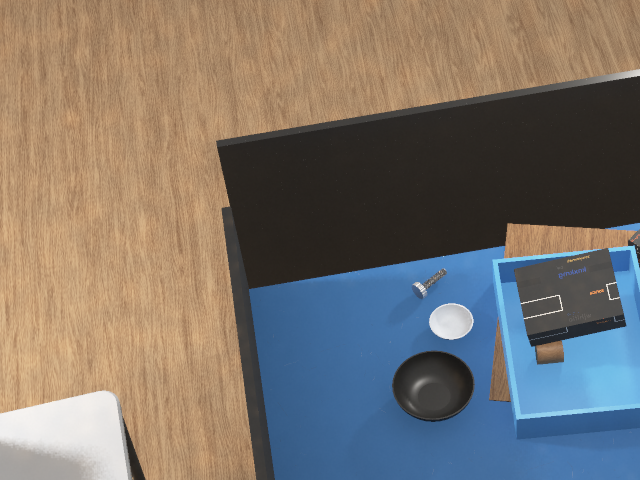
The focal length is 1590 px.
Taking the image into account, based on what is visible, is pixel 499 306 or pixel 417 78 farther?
pixel 417 78

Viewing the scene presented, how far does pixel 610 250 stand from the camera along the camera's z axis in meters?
3.357

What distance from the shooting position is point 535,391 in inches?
127.63

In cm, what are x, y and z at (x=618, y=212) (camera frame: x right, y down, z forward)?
(73.8, -6.8, 393.2)

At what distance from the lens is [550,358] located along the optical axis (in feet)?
10.666

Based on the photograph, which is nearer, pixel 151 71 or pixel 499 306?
pixel 499 306

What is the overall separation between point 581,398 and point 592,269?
26.3 cm

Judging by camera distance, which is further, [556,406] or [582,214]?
[582,214]

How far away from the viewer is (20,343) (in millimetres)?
4261

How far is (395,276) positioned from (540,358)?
394 mm

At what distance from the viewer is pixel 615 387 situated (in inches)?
127.13

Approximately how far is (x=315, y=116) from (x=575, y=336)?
5.347 feet

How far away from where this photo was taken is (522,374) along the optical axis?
327.1 cm

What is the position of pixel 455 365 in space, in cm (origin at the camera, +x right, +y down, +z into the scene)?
(27.9, 25.8, 327.2)

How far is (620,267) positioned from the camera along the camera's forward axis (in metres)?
3.399

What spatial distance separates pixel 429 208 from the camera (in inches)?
150.40

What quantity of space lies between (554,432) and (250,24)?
2180 mm
